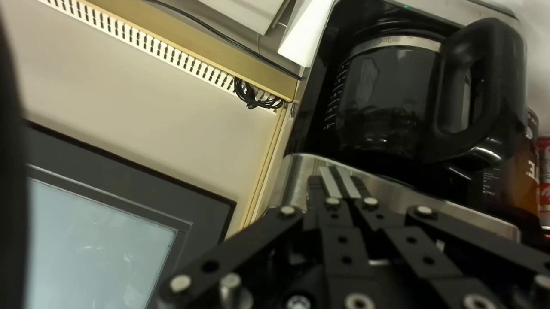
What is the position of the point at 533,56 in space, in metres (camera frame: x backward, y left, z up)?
(-0.373, -0.303, 0.117)

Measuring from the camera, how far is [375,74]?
31.7 centimetres

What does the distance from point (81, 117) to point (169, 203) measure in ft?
0.682

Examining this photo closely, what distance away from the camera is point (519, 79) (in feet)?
0.788

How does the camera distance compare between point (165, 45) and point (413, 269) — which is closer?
point (413, 269)

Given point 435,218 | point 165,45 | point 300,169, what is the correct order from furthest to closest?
point 165,45, point 300,169, point 435,218

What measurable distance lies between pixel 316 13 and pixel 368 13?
0.351 ft

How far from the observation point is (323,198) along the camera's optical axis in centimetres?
14.4

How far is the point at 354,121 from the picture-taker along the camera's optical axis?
309 mm

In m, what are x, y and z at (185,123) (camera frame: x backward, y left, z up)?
(-0.599, 0.173, 0.062)

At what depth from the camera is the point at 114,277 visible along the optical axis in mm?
513

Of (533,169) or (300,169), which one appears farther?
(533,169)

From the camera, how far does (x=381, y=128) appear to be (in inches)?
11.68

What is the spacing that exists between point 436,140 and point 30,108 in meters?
0.592

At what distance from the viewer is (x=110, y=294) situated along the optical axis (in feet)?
1.668

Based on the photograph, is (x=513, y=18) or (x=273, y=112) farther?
(x=273, y=112)

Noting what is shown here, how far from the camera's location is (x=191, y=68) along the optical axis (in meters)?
0.621

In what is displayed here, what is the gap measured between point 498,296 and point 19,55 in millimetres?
698

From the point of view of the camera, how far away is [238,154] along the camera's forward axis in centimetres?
61.8

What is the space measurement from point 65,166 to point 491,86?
0.566 meters

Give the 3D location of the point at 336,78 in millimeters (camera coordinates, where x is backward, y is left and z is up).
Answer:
(-352, -67, 86)

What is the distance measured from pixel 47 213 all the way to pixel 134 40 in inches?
13.22

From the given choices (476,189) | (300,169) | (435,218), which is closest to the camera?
(435,218)
